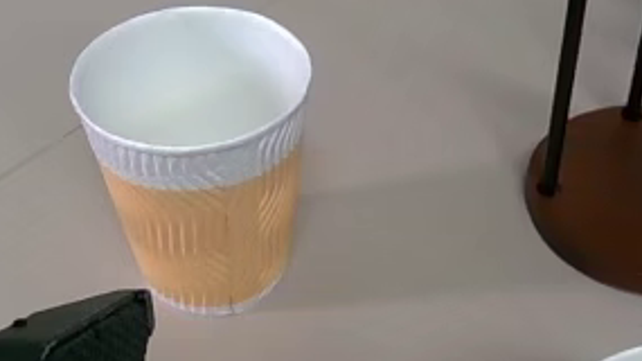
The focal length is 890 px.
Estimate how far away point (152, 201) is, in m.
0.26
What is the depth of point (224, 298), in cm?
30.7
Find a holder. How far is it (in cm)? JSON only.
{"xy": [638, 163], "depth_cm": 36.0}
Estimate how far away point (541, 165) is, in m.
0.36
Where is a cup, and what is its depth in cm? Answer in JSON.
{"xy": [188, 95], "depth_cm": 29.9}
